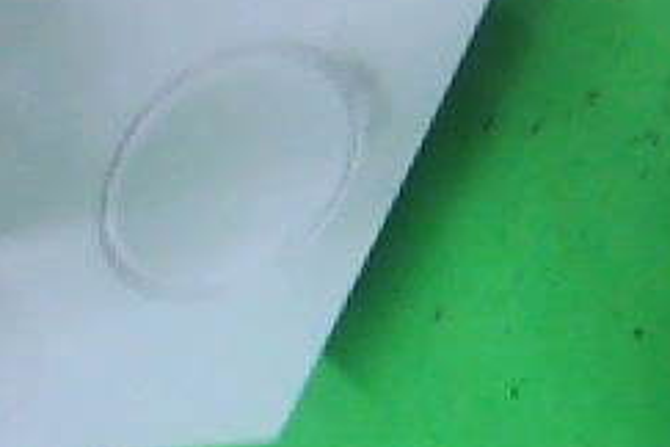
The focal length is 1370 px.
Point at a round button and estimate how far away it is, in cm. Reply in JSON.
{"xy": [232, 169], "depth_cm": 16.2}
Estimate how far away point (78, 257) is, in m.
0.158
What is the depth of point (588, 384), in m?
0.181
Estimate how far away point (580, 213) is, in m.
0.182
